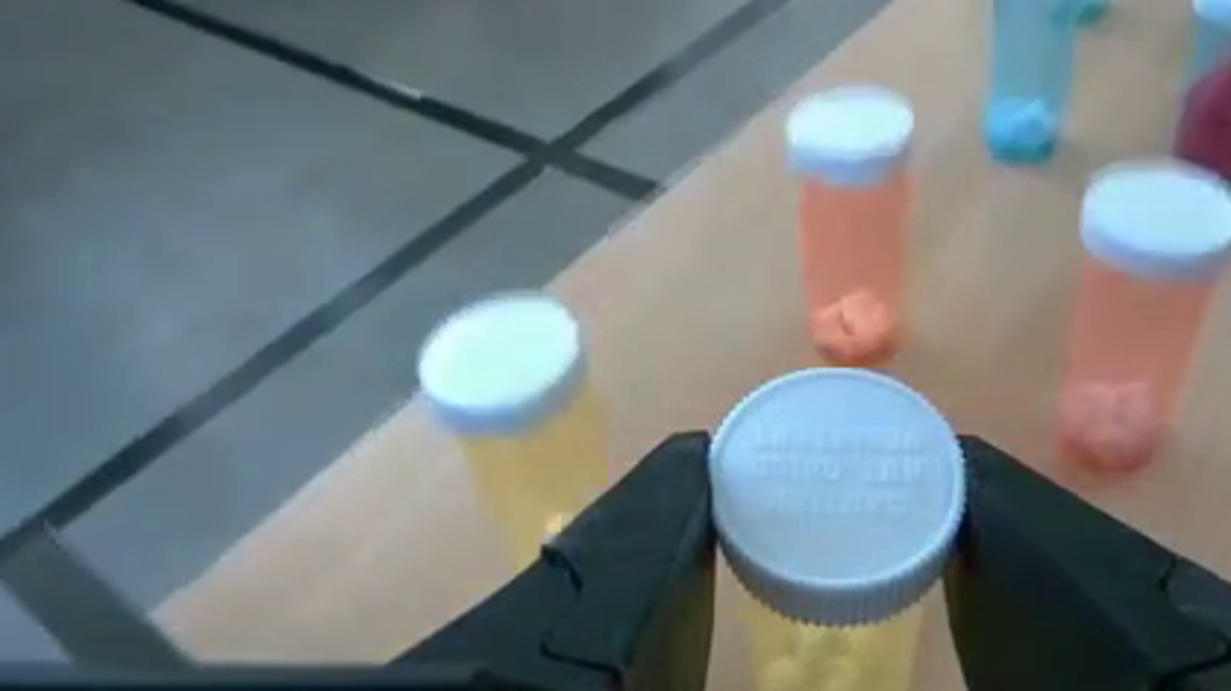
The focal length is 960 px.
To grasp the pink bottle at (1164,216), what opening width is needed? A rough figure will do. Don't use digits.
two centimetres
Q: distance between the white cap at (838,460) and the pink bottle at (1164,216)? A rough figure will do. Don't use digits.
ten centimetres
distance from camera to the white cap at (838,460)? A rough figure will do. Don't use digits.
nine centimetres
